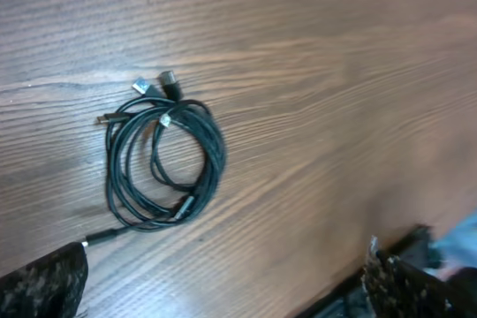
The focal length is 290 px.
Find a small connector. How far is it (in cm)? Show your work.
Location: (170, 83)
Opposite edges: (163, 72), (178, 101)
Span in pixels = √((178 - 163)² + (101 - 72)²) = 33 px
Real span ≈ 3.3 cm
Distance from the camera = focal length × real span / span in pixels = 290 × 3.3 / 33 = 29.0 cm
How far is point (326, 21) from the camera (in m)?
0.41
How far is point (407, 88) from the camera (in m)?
0.51
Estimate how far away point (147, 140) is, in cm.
29.4
